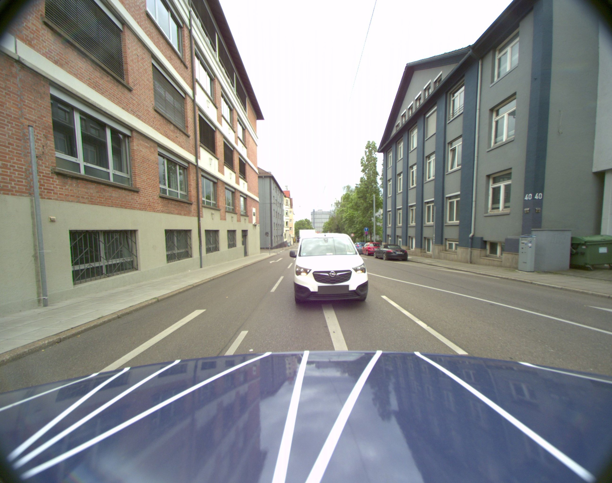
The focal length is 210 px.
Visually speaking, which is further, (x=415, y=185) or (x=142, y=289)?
(x=415, y=185)

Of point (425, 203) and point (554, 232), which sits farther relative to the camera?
point (425, 203)

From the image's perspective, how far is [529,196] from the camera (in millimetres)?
9950

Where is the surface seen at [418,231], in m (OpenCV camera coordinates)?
(10.37, -1.13, 20.01)

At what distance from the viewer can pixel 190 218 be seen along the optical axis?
1198 centimetres

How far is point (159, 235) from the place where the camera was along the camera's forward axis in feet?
30.7

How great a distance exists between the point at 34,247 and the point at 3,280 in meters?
0.82

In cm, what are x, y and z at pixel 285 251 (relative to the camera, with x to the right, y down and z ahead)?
(-351, 130, 3425)

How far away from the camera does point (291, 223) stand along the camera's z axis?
257 feet

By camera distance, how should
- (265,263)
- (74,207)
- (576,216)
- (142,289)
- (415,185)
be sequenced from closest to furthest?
(74,207)
(142,289)
(576,216)
(265,263)
(415,185)

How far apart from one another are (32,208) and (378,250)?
1912cm

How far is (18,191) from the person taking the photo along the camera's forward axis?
483 centimetres

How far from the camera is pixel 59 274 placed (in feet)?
18.4

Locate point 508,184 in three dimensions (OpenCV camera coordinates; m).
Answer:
(10.72, -3.16, 11.45)

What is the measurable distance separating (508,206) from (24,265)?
18762mm

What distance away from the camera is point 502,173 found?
38.5 feet

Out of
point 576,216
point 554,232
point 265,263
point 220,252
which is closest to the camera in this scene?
point 554,232

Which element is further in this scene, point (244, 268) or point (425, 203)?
point (425, 203)

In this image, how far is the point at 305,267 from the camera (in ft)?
16.7

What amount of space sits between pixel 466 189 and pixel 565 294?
29.7 feet

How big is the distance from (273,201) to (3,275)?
3816 centimetres

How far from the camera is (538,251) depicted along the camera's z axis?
9.65m

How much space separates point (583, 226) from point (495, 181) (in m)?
4.67
